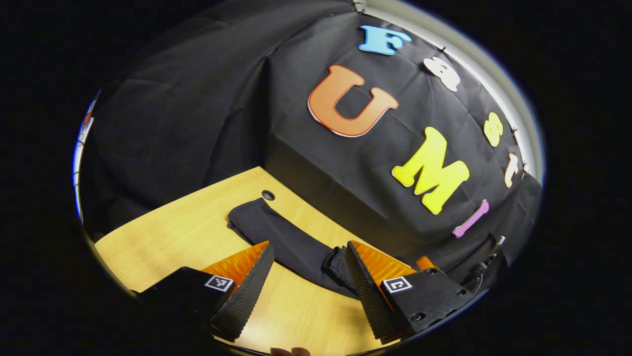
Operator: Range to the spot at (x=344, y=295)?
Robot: roughly 32.2 centimeters
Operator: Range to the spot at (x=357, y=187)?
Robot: roughly 57.6 centimeters
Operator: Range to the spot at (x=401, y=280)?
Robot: roughly 6.2 centimeters
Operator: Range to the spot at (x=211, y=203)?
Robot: roughly 34.0 centimeters
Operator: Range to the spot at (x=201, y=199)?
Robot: roughly 32.6 centimeters
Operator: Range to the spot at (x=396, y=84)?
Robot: roughly 44.9 centimeters
